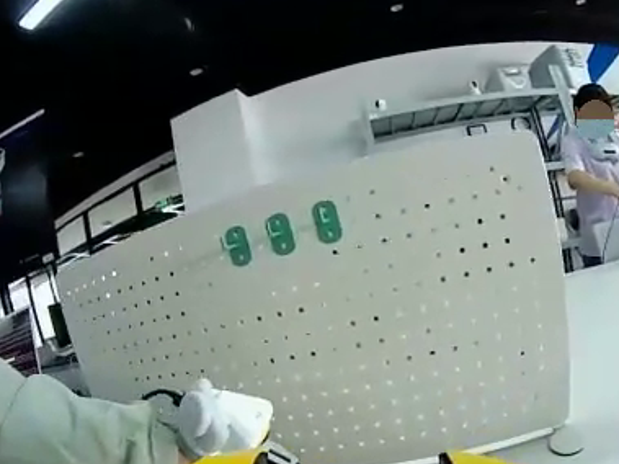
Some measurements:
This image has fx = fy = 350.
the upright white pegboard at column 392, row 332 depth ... 0.35 meters
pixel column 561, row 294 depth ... 0.30 meters
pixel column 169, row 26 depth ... 2.07 meters
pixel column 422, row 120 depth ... 2.48 meters
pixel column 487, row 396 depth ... 0.32 meters
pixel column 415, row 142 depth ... 2.77 meters
